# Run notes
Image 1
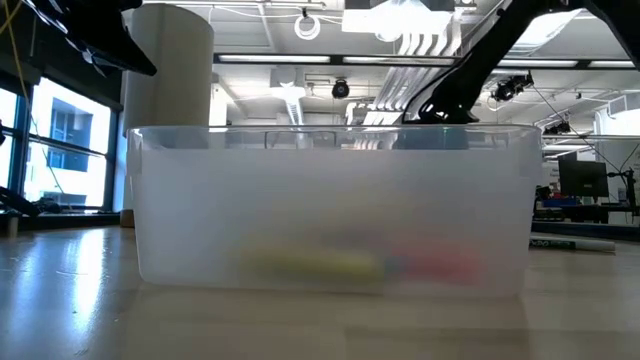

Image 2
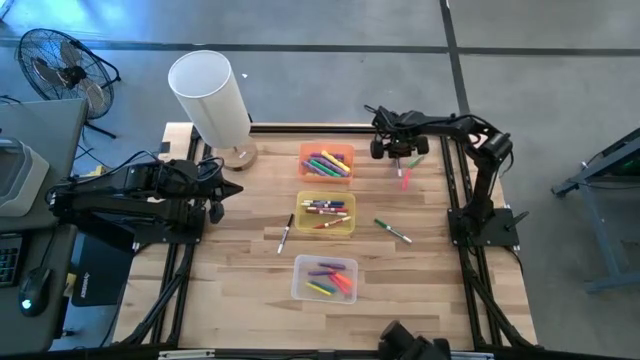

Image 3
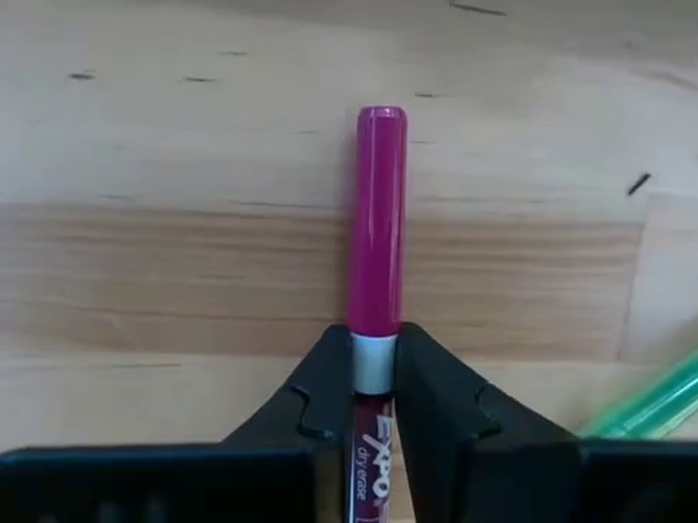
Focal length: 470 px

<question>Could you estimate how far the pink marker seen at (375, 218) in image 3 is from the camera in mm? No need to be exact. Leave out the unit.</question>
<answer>91</answer>
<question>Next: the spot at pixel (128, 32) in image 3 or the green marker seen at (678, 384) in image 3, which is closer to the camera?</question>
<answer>spot at pixel (128, 32) in image 3</answer>
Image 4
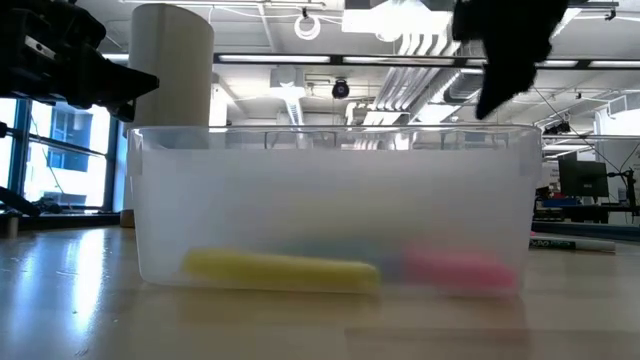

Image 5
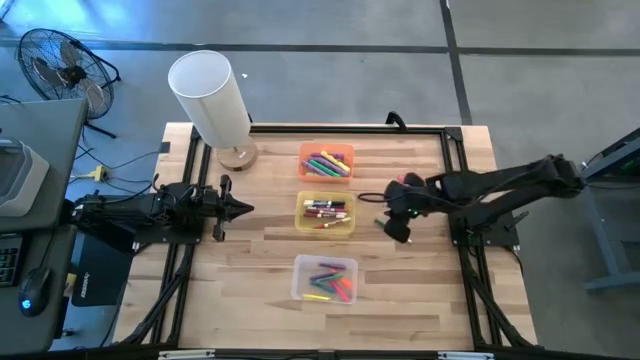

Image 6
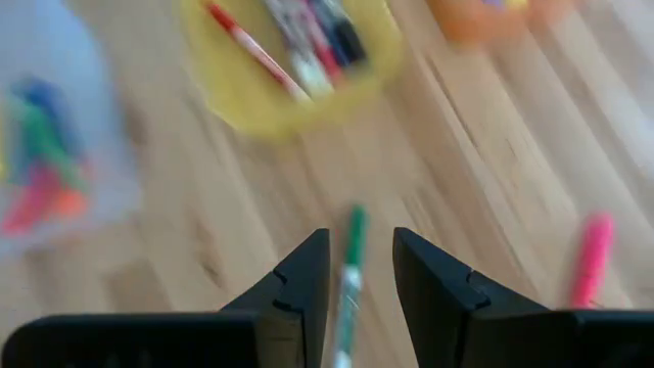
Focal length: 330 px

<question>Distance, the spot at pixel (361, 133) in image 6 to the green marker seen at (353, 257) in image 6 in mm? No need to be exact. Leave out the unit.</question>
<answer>98</answer>
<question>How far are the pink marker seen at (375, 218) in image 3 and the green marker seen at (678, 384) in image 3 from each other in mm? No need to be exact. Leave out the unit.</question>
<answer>84</answer>
